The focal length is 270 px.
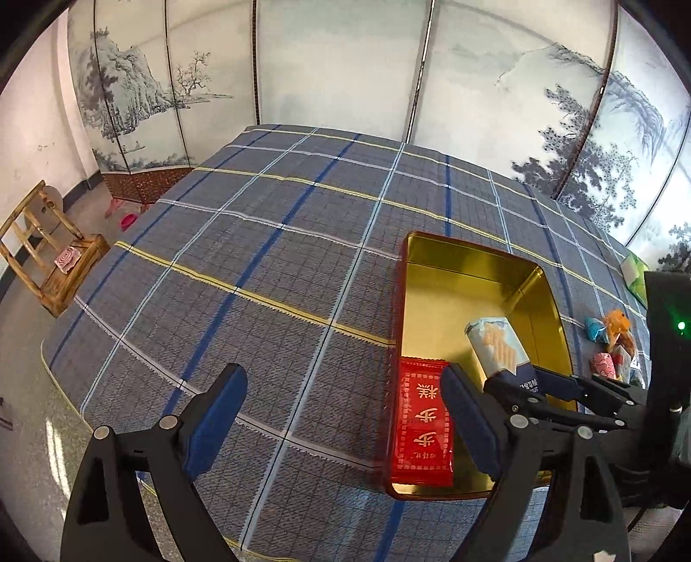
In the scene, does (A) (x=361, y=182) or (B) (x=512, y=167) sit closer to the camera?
(A) (x=361, y=182)

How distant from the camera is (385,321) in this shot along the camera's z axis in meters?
0.251

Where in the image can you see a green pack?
(635, 274)

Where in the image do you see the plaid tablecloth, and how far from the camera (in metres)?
(259, 268), 0.278 metres

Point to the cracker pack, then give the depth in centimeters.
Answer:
[497, 348], 17.8 centimeters

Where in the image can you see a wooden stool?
(48, 255)

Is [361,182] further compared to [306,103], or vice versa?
[306,103]

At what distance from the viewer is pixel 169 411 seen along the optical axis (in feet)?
0.586

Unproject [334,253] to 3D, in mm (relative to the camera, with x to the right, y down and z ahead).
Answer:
(-11, -46, 300)

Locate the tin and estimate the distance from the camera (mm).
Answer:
(549, 294), 228 mm

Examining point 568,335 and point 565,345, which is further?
point 568,335

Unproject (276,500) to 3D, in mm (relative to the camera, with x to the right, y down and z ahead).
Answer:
(-50, 154, 149)

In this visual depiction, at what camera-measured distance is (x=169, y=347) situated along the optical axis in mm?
214

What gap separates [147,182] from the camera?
111.4cm

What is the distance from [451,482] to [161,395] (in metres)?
0.255

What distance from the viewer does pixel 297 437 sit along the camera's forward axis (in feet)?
0.599

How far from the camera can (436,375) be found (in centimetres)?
20.6

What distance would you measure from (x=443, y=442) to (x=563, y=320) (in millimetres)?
251

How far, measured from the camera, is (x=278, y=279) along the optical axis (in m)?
0.271

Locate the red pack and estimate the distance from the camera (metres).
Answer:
(426,426), 0.180 metres

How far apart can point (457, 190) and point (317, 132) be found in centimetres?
34.9

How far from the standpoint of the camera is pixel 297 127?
55.8cm

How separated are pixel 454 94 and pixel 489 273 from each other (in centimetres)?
56.4
